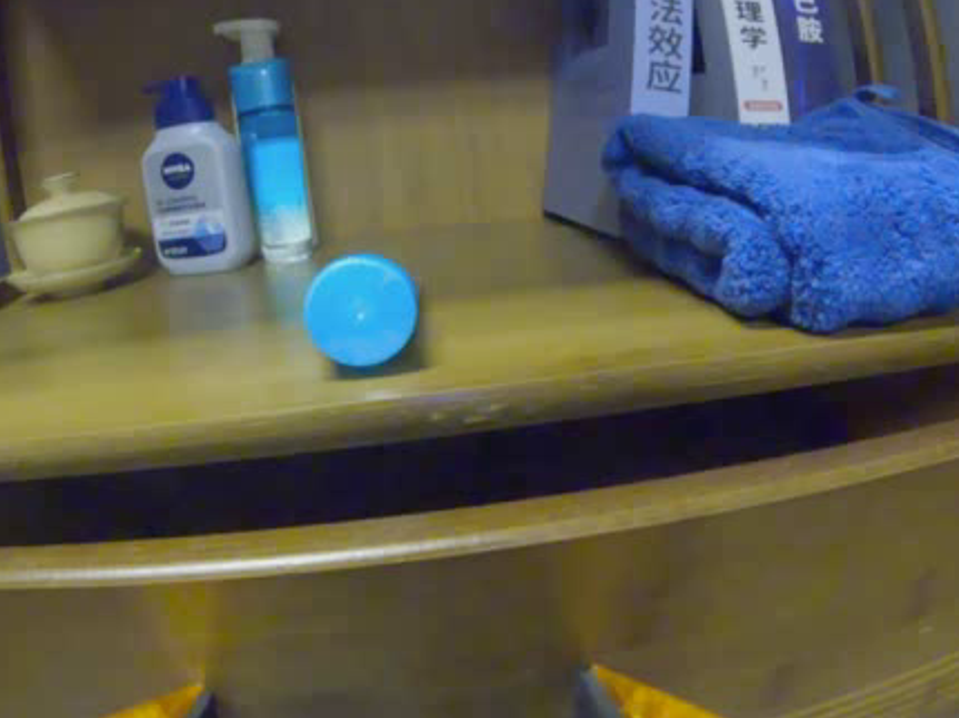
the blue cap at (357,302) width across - 3.1 cm
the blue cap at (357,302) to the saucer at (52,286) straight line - 31.0 cm
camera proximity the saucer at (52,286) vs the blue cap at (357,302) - The blue cap
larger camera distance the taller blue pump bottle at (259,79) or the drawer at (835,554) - The taller blue pump bottle
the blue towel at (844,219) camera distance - 18.4 cm
